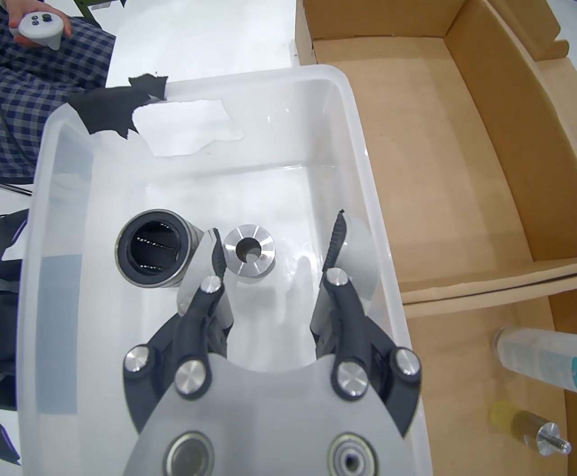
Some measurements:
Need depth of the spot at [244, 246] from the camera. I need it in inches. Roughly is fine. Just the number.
6

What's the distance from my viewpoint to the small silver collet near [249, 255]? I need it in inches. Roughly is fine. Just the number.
6

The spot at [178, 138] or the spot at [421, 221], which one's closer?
spot at [178, 138]

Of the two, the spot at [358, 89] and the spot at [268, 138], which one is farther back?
spot at [358, 89]

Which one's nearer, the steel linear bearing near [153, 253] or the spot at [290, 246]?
steel linear bearing near [153, 253]

